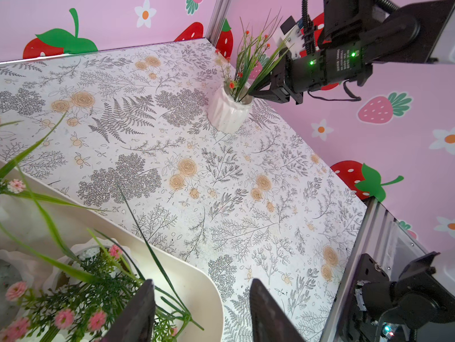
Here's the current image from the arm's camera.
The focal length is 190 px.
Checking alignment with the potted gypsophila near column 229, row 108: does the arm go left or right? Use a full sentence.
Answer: The potted gypsophila near column 229, row 108 lies to the gripper's right.
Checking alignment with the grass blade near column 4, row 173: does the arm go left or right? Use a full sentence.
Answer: The grass blade near column 4, row 173 lies to the gripper's left.
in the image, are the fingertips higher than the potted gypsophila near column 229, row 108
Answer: No.
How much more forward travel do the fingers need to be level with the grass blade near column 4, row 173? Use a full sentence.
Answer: The forward offset of the grass blade near column 4, row 173 from the gripper's fingertips along the gripper's pointing direction is 8.6 cm.
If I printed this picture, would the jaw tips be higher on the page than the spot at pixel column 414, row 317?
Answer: Yes.
